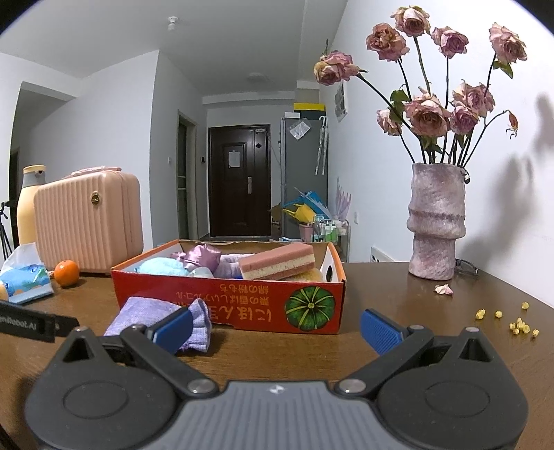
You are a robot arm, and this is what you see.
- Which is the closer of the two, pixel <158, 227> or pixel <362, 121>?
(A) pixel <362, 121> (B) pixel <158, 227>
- A
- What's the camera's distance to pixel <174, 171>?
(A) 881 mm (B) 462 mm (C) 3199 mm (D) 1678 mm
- C
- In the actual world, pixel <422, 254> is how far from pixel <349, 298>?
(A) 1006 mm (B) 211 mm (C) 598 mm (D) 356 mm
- B
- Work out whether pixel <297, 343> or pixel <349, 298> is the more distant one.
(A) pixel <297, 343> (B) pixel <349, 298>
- B
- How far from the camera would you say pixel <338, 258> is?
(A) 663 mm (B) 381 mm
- B
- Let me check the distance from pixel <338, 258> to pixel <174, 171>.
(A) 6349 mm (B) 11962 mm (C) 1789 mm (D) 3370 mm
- D
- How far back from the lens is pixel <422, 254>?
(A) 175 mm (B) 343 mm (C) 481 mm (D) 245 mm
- C
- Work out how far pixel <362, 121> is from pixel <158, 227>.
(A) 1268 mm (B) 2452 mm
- B
